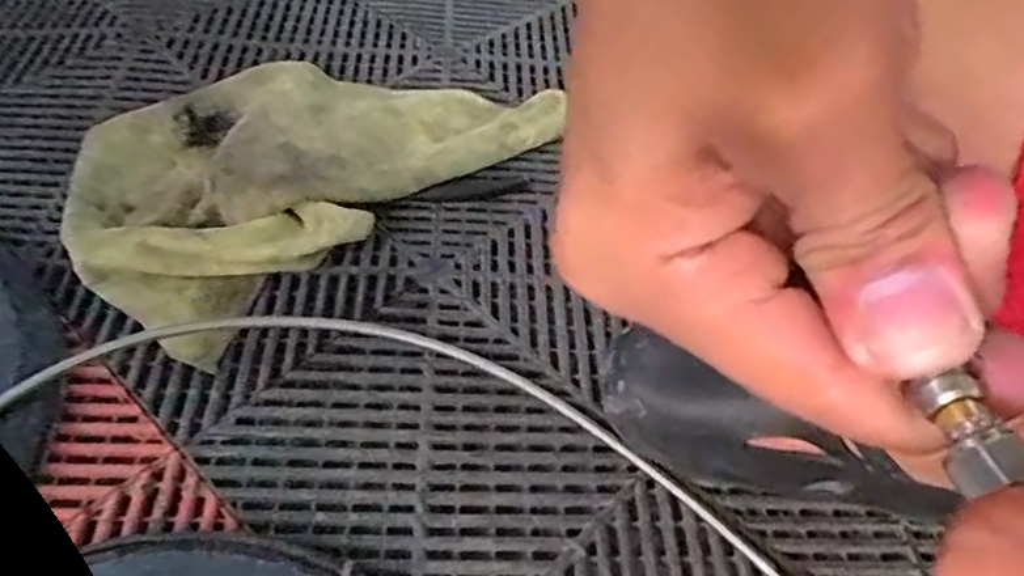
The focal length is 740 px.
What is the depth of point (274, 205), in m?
0.553
